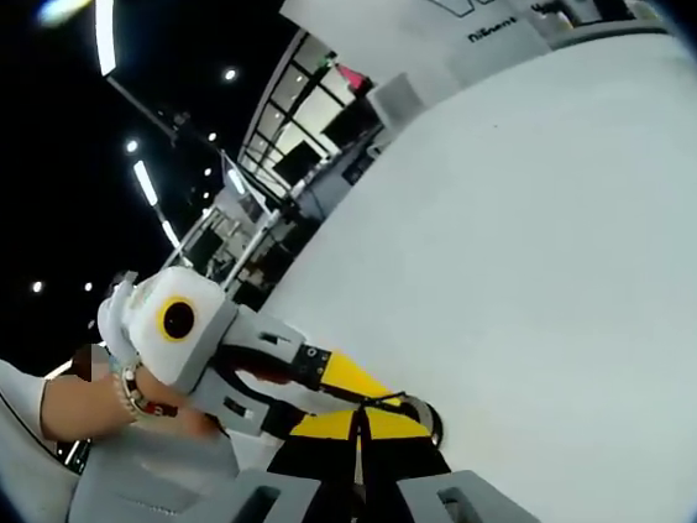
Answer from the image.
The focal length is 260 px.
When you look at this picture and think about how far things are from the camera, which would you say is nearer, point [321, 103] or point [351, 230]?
point [351, 230]
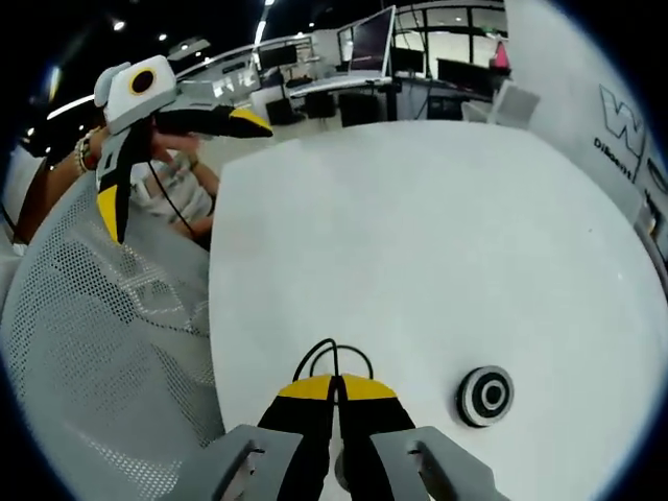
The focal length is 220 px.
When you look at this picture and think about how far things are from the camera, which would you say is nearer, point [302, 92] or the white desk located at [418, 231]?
the white desk located at [418, 231]
